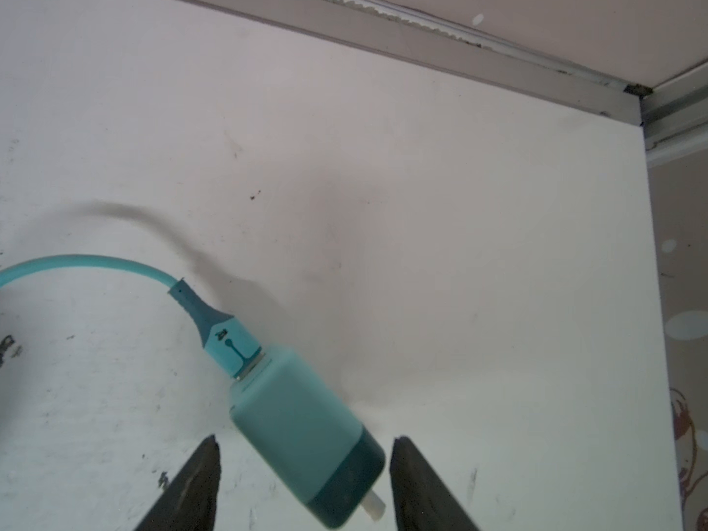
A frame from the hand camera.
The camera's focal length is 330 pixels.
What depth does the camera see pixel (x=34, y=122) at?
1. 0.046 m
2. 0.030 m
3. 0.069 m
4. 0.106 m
4

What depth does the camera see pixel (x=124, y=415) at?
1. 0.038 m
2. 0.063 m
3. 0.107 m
3

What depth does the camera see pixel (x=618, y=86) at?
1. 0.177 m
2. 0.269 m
2

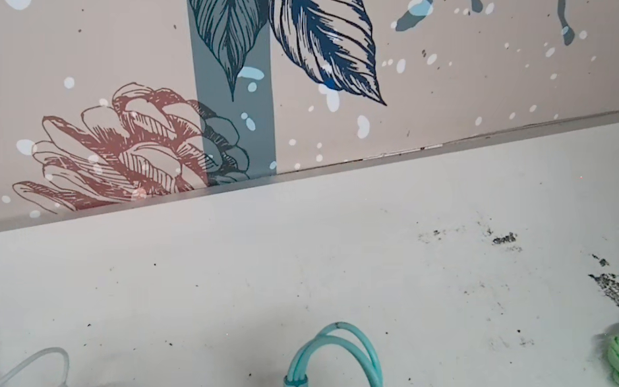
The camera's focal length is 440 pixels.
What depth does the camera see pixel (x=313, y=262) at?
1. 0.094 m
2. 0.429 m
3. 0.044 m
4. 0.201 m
2

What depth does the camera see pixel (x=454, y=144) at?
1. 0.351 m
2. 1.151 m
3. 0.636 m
3

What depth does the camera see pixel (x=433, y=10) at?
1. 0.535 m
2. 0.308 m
1

